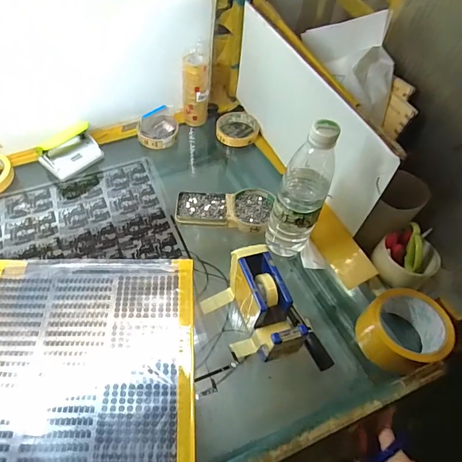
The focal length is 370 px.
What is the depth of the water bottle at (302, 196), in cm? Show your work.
Edges: (329, 119), (280, 256)
Actual size ~ 19.9 cm
Size in the image = sqrt((329 - 280)**2 + (256 - 119)**2) = 145 px
Distance = focal length * actual size / size in the image = 370 * 19.9 / 145 = 50.8 cm
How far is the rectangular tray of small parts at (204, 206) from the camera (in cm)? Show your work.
Edges: (175, 207), (227, 209)
Actual size ~ 8.8 cm
Size in the image = sqrt((227 - 175)**2 + (209 - 207)**2) = 52 px
Distance = focal length * actual size / size in the image = 370 * 8.8 / 52 = 62.6 cm
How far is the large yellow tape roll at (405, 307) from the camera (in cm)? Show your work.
Edges: (354, 330), (455, 330)
Actual size ~ 13.3 cm
Size in the image = 455 - 354 = 101 px
Distance = focal length * actual size / size in the image = 370 * 13.3 / 101 = 48.7 cm
